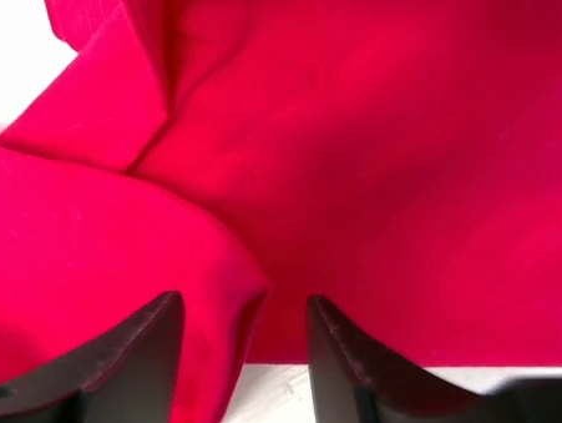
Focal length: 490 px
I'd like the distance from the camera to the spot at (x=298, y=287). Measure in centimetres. Roughly 19.6 centimetres from the viewpoint.
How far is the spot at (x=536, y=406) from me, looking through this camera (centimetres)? Roughly 3.3 centimetres.
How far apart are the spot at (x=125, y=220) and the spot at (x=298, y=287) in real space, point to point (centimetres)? Around 7.3 centimetres, point to point.
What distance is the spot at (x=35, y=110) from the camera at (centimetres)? Approximately 18.7 centimetres.
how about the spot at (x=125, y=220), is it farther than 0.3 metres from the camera nope
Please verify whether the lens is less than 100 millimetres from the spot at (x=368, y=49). nope
